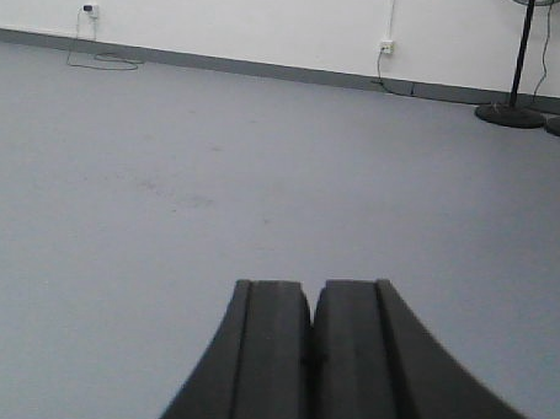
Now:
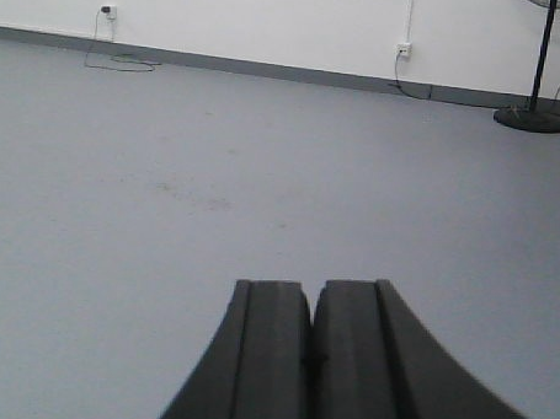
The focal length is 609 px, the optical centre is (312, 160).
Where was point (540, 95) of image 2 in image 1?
[520, 91]
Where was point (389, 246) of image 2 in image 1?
[372, 240]
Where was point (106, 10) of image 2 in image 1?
[88, 9]
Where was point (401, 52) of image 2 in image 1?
[384, 49]
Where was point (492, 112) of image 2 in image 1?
[473, 108]
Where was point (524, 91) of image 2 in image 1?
[504, 87]
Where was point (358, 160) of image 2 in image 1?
[342, 156]
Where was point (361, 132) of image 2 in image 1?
[344, 128]
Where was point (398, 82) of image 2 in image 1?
[380, 80]
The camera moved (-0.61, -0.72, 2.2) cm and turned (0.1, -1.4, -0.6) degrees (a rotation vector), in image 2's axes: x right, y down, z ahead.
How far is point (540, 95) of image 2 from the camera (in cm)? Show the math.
Same point in image 1: (520, 91)
Lens distortion: small
Without the rotation = (520, 91) rotated by (-0.1, 1.4, 0.6) degrees = (537, 94)
Disparity in x = 537 - 540 = -3 px, too small to triangulate
Estimated depth ≈ 369.9 cm
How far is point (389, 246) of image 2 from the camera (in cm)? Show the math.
Same point in image 1: (372, 240)
Lens distortion: small
Without the rotation = (372, 240) rotated by (-0.1, 1.4, 0.6) degrees = (386, 242)
Disparity in y = 242 - 246 = -4 px, too small to triangulate
Estimated depth ≈ 203.3 cm
